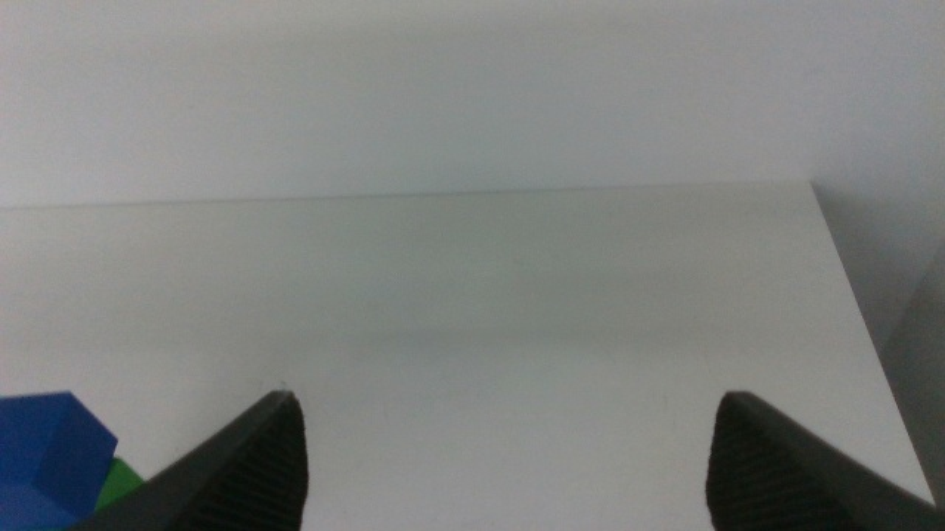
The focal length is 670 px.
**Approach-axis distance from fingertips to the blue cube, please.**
around 172mm

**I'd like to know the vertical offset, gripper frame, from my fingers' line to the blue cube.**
down: 125mm

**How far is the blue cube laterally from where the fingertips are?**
left: 210mm

